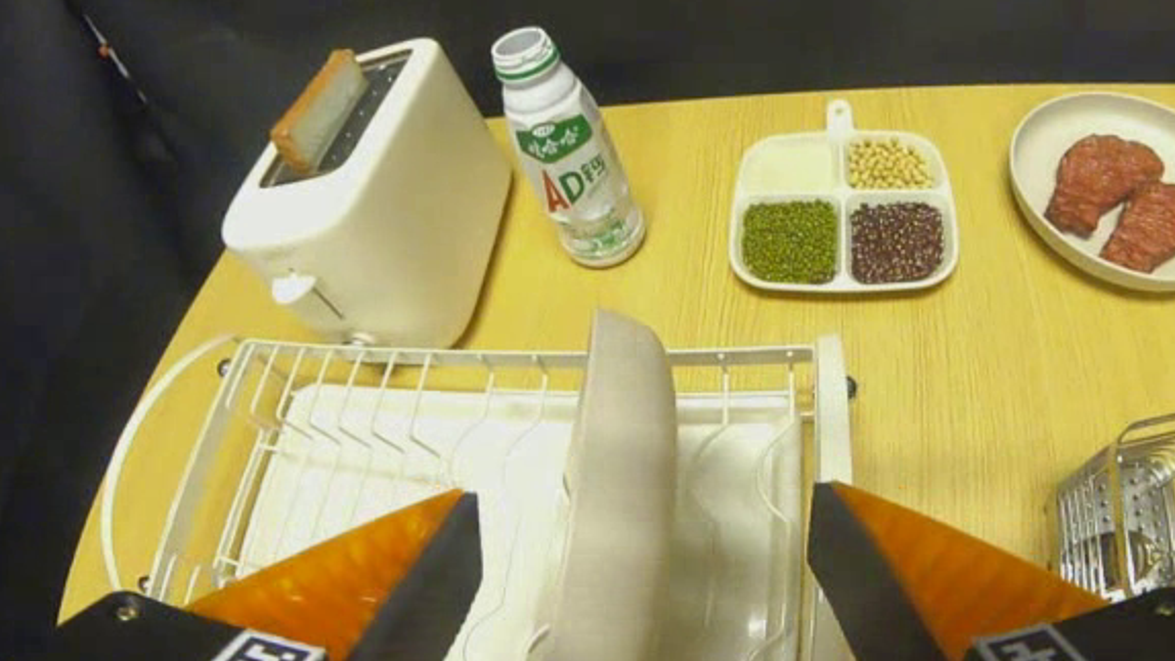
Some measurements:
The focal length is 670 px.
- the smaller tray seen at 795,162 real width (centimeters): 16.3
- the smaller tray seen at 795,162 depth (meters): 0.521
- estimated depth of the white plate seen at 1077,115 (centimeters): 47.7
